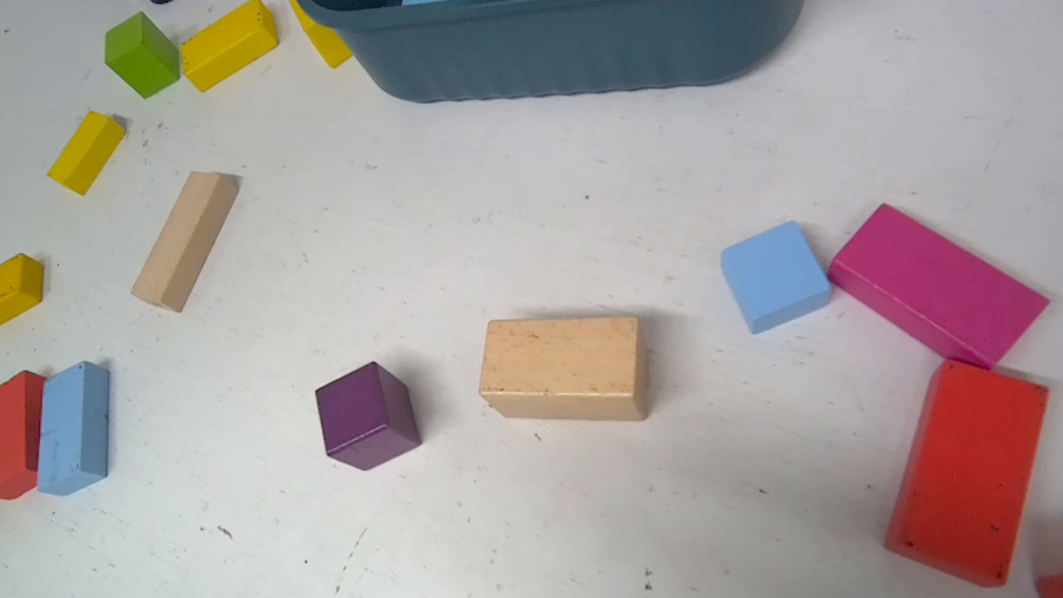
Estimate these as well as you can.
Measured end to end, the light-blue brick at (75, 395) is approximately 6.3 cm.
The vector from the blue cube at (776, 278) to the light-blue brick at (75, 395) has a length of 34.3 cm.
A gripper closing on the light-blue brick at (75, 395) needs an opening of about 3.4 cm.
